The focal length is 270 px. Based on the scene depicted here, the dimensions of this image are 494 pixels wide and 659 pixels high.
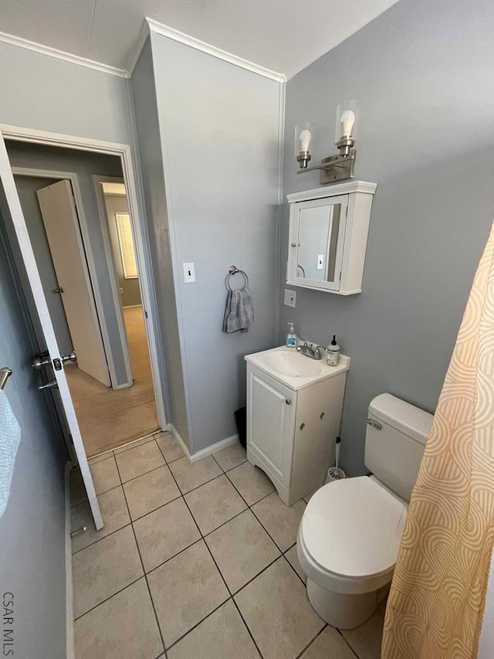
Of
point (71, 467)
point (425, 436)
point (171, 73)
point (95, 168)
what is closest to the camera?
point (425, 436)

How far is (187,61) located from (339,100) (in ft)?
2.53

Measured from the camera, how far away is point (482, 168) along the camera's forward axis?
94cm

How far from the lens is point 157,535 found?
1446mm

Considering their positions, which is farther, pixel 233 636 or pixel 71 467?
pixel 71 467

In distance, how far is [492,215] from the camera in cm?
94

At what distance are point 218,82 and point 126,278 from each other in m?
4.78

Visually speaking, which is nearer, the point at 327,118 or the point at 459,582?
the point at 459,582

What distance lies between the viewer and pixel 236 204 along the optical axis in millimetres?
1648

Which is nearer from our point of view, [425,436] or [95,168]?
[425,436]

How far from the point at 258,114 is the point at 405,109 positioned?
0.83m

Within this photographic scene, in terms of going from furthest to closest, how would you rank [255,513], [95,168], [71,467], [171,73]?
1. [95,168]
2. [71,467]
3. [255,513]
4. [171,73]

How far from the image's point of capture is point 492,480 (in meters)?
0.56

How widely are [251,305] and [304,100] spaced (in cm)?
121

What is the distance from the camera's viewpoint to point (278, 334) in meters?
2.07

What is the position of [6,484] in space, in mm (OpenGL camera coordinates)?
(-420, -271, -470)

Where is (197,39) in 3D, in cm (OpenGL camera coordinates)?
(-23, 139, -129)

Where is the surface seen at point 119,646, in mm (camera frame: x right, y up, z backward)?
(-496, -1230, -1046)

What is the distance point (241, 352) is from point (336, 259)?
36.2 inches

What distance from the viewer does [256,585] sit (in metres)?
1.23

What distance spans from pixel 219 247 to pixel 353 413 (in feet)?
4.19

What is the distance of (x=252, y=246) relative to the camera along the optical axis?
1.78m

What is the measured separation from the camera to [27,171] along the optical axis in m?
2.08
